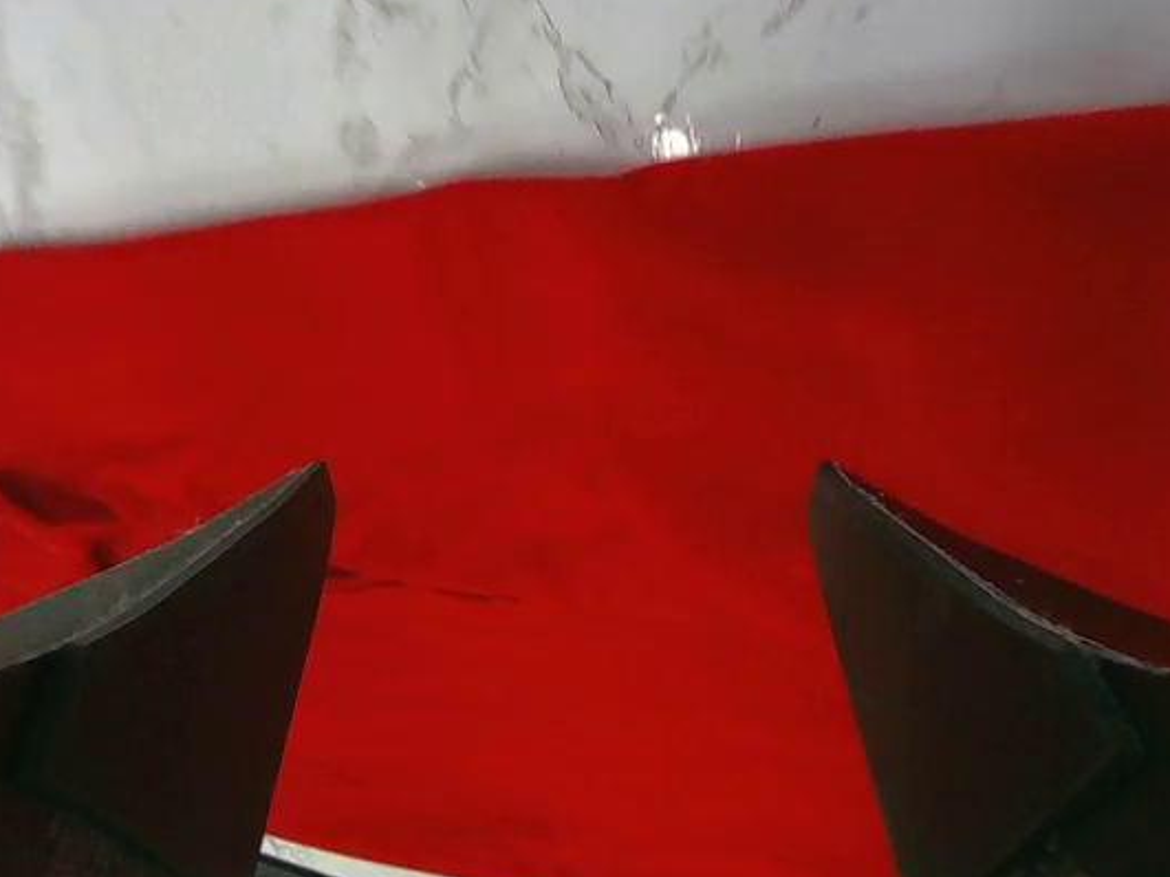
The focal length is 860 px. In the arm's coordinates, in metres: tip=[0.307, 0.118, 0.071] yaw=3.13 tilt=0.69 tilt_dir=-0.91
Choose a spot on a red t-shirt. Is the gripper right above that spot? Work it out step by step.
Red t-shirt: pixel (607, 391)
Where the gripper would land: (686, 384)
Offset right in the picture ≈ -0.020 m
Offset up in the picture ≈ -0.004 m
Picture right, in the arm's axes = (cos(yaw), sin(yaw)) = (cos(3.13), sin(3.13)) = (-1.000, 0.012)
Picture up, in the arm's axes = (-sin(yaw), cos(yaw)) = (-0.012, -1.000)
Move = offset right · picture right + offset up · picture up = -0.020 · (-1.000, 0.012) + (-0.004) · (-0.012, -1.000) = (0.020, 0.004) m
Goal = tip + move = (0.307, 0.118) + (0.020, 0.004) = (0.327, 0.122) m
Distance to move = √(0.020² + 0.004²) = 0.02040 m
Lined up (within 0.02 m)? 0.02040 ≥ 0.02, so no
